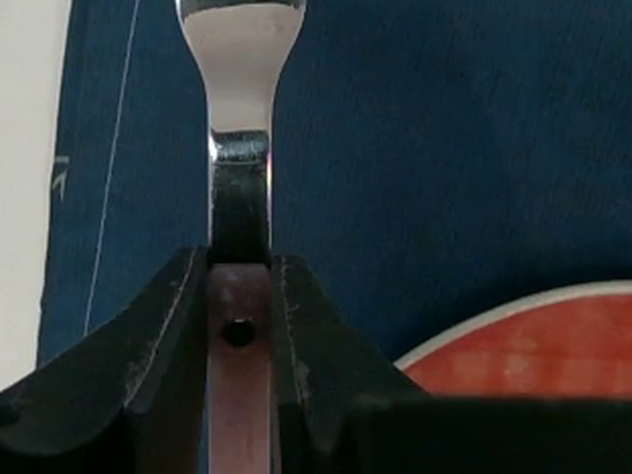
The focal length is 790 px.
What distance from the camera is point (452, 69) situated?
24.6 centimetres

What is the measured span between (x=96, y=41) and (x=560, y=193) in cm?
16.1

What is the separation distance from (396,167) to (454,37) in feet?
0.146

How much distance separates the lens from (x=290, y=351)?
0.096m

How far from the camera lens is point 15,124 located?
28.1cm

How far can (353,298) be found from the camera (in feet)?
0.887

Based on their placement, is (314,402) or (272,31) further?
(272,31)

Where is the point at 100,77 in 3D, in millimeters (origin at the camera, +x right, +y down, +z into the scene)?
(-75, -55, 268)

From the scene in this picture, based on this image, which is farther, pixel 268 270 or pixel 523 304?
pixel 523 304

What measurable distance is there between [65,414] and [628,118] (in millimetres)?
210

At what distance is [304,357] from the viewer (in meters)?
0.094

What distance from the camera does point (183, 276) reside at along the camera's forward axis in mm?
128

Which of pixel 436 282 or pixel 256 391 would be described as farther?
pixel 436 282

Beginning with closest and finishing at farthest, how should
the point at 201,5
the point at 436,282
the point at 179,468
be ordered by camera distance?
the point at 179,468
the point at 201,5
the point at 436,282

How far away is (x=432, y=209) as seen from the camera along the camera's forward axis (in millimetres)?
258

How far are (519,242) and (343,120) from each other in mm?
68

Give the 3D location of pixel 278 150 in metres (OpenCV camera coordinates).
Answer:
(-0.013, -0.029, 0.263)

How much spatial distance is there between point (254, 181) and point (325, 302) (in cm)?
3.1

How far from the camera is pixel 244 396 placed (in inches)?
5.58

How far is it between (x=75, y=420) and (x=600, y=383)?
0.210 meters

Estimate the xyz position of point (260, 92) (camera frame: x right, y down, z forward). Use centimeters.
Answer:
(-1.0, -2.5, 13.7)

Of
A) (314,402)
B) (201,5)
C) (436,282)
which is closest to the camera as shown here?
(314,402)

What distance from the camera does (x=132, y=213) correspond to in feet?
0.914
